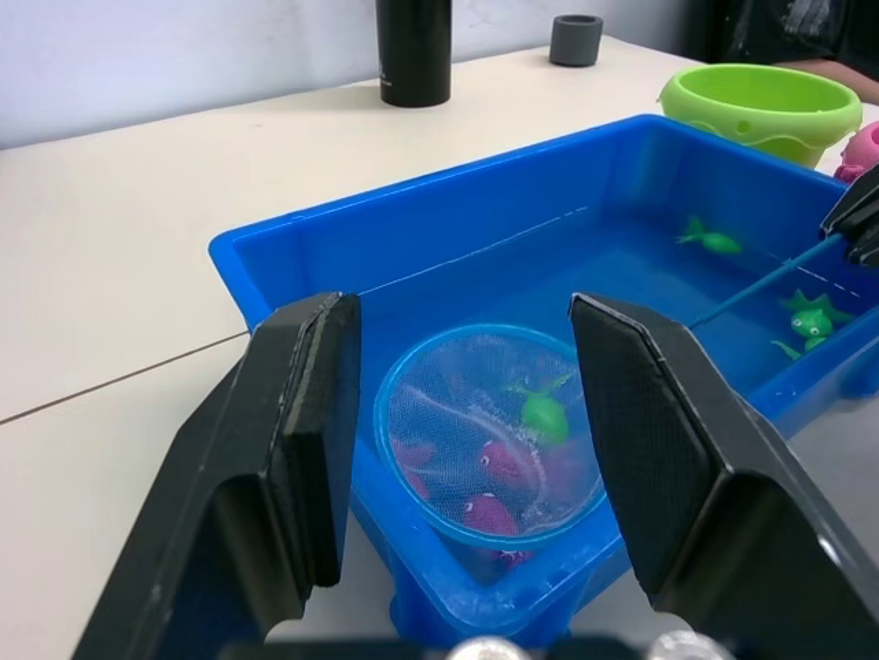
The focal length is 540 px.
Suppose the green fish located at x=716, y=241 is centered in the frame; which way should the camera turn to center the pink fish located at x=508, y=461 instead, left or right?
=> left
Would swinging the camera left bring the green fish located at x=716, y=241 closer to the middle of the image?
=> no
If a waterline drawn on the image rose steadily from its bottom edge, which of the green fish located at x=716, y=241 or the pink fish located at x=508, y=461 would it reach first?
=> the pink fish
